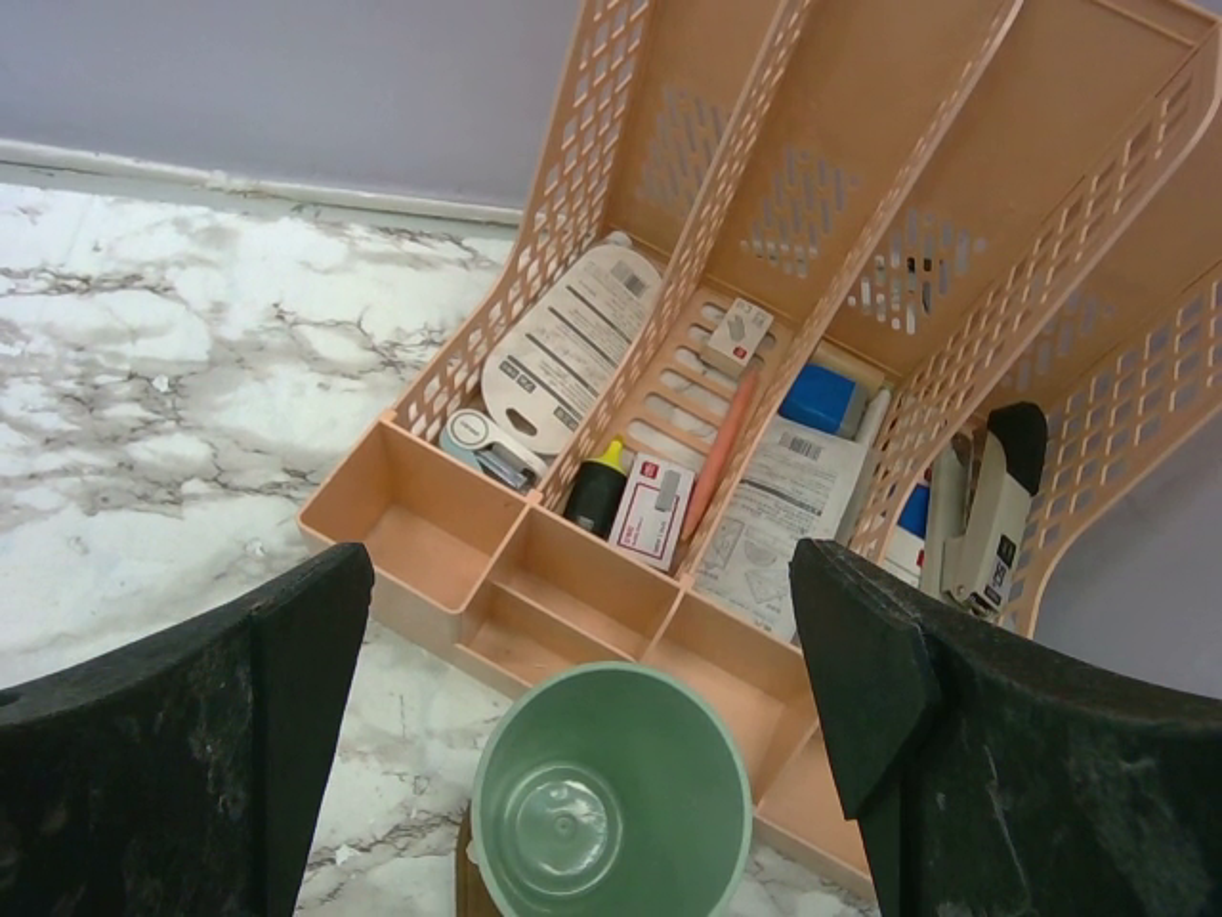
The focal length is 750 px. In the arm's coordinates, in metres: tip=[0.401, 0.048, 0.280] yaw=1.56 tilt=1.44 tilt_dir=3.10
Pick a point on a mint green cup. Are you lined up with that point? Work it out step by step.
Mint green cup: at (613, 791)
Where the gripper would land if it went straight down: (530, 696)
Gap right in the image ≈ 0.049 m
Gap up in the image ≈ -0.011 m
Image right, in the arm's axes = (cos(yaw), sin(yaw)) = (cos(1.56), sin(1.56)) = (0.011, 1.000)
Image up, in the arm's axes = (-sin(yaw), cos(yaw)) = (-1.000, 0.011)
Move = gap right · image right + gap up · image up = 0.049 · (0.011, 1.000) + (-0.011) · (-1.000, 0.011) = (0.012, 0.049) m
Target = tip + move = (0.401, 0.048) + (0.012, 0.049) = (0.413, 0.097) m
Length of the move = √(0.012² + 0.049²) = 0.050 m
Lined up (within 0.02 m)? 0.050 ≥ 0.02, so no
